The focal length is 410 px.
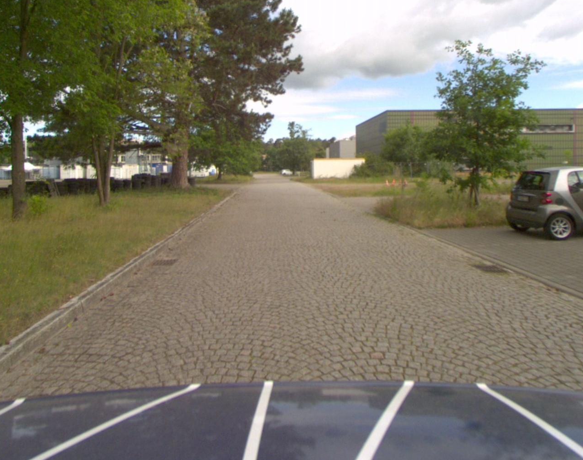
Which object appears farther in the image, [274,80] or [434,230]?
[274,80]

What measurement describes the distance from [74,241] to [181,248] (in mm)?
2573

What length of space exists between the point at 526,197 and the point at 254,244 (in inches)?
248

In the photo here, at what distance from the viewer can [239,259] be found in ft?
26.3

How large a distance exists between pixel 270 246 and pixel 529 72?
9.01m

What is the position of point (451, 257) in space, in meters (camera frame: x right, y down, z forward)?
(3.20, 0.52, 8.73)

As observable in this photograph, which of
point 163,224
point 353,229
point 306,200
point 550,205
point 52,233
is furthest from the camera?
point 306,200

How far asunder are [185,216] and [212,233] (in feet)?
7.76

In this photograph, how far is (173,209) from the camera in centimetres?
1389

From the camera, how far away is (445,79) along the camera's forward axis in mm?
13029

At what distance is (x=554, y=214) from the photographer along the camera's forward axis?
9.17 m

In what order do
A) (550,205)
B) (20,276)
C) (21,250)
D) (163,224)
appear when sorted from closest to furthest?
1. (20,276)
2. (21,250)
3. (550,205)
4. (163,224)

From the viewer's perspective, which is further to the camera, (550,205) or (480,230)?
(480,230)

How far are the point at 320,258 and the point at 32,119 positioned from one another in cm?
861

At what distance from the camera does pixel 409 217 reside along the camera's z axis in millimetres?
12509

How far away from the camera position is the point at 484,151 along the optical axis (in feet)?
41.1

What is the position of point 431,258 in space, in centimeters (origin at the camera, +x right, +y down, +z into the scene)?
(271, 52, 840)

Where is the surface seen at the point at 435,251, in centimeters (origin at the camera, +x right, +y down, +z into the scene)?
(309, 42, 930)

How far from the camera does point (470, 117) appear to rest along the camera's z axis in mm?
11882

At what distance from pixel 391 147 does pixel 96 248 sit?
48.0 metres

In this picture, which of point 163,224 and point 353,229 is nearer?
point 163,224

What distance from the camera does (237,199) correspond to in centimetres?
2343

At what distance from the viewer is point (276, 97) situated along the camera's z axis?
1014 inches
